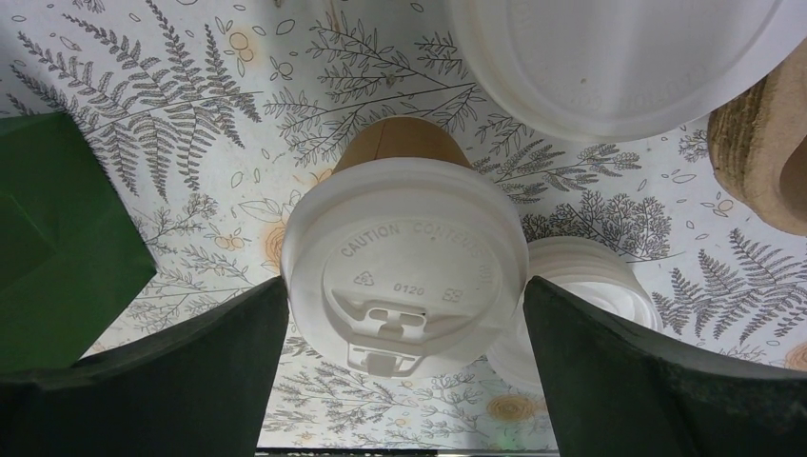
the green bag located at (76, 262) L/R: left
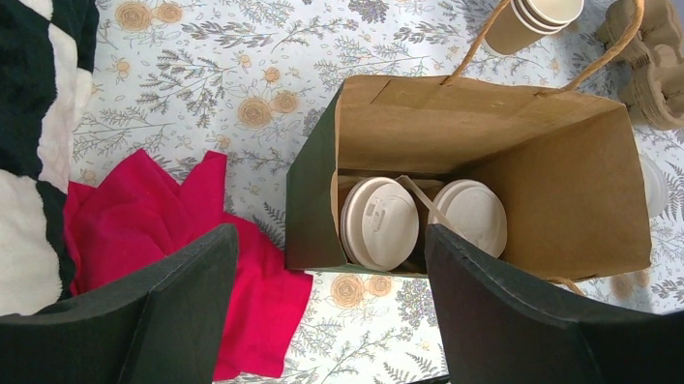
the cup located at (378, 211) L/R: right
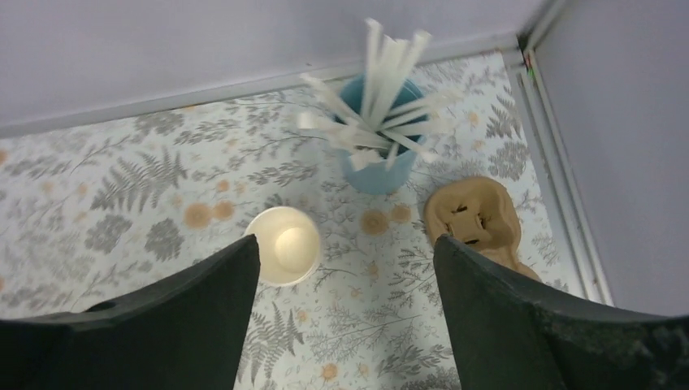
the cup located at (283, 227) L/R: left
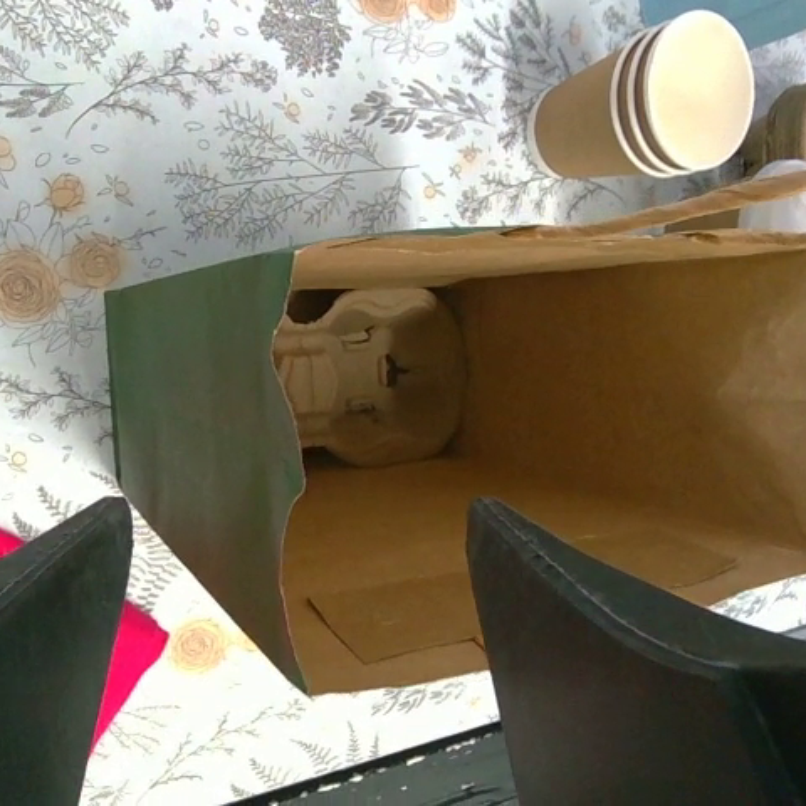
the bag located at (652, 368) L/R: right
